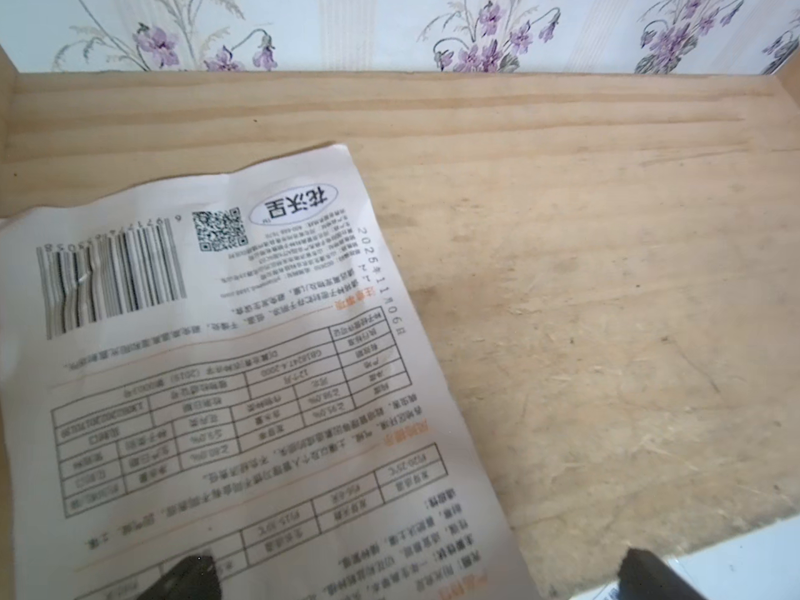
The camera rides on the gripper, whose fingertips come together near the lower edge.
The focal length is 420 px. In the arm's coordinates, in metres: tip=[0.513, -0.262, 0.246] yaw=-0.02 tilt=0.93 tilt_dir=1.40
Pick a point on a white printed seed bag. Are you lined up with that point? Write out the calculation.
White printed seed bag: at (229, 386)
Spot straight below the gripper: (412, 570)
Error right in the image ≈ -0.052 m
Error up in the image ≈ 0.043 m
Image right, in the arm's axes = (cos(yaw), sin(yaw)) = (cos(-0.02), sin(-0.02)) = (1.000, -0.020)
Image up, in the arm's axes = (-sin(yaw), cos(yaw)) = (0.020, 1.000)
Move = error right · image right + error up · image up = -0.052 · (1.000, -0.020) + 0.043 · (0.020, 1.000) = (-0.051, 0.044) m
New position = tip + move = (0.513, -0.262) + (-0.051, 0.044) = (0.462, -0.218) m
Distance to move = √((-0.051)² + 0.044²) = 0.067 m
Lined up (within 0.02 m)? 0.067 ≥ 0.02, so no
